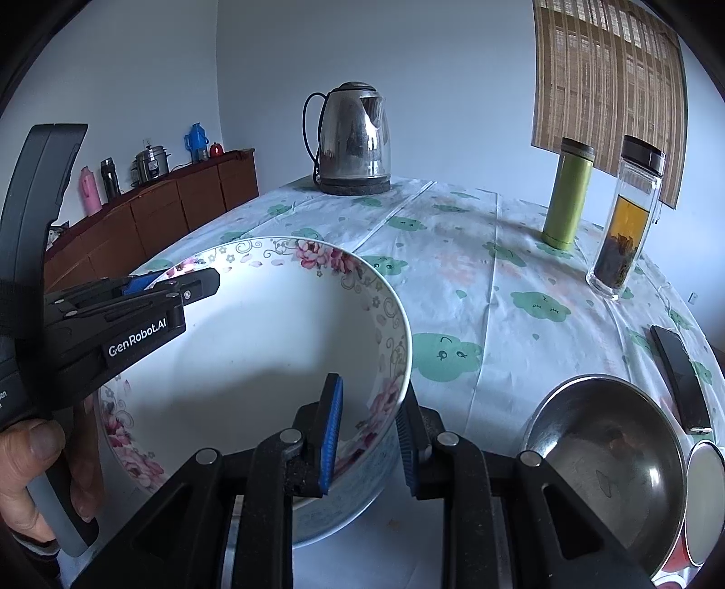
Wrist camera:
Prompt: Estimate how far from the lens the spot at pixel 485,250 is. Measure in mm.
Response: 343 millimetres

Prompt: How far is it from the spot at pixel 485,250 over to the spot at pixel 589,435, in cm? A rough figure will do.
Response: 28 centimetres

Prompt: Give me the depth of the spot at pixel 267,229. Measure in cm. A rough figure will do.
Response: 40 centimetres

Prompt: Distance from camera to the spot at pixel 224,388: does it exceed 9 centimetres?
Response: yes

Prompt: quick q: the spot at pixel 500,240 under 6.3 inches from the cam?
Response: no

